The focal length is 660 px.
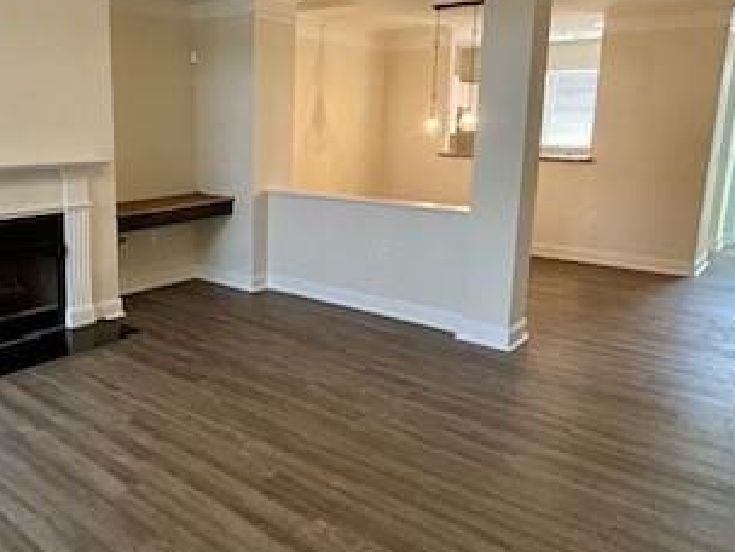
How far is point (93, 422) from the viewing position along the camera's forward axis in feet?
10.7

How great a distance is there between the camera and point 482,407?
3923 millimetres

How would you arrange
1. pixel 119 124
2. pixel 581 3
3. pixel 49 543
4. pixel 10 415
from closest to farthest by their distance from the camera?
pixel 49 543 < pixel 10 415 < pixel 119 124 < pixel 581 3

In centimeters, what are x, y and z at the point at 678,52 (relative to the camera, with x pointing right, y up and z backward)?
(297, 226, -724)

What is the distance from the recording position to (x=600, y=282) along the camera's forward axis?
710 cm

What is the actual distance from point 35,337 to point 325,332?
211 cm

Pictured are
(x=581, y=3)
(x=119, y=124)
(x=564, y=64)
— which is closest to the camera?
(x=119, y=124)

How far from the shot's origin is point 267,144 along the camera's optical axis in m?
5.89

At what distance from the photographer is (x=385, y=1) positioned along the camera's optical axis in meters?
6.39

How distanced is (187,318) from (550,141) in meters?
5.31

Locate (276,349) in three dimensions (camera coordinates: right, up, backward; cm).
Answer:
(-66, -50, -455)

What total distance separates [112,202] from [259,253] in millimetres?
1619

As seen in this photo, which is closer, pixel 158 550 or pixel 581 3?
pixel 158 550

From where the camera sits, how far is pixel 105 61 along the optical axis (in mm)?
4490

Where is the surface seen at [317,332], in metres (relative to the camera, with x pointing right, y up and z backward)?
(-0.41, -0.42, -4.97)

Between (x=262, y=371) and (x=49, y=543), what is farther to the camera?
(x=262, y=371)

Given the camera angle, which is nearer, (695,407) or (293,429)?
(293,429)

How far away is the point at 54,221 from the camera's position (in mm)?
4353

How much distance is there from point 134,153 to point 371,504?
393 cm

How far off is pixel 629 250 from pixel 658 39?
2.18m

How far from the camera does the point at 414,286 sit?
538 cm

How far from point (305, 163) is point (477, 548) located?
18.1 feet

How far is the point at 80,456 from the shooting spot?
116 inches
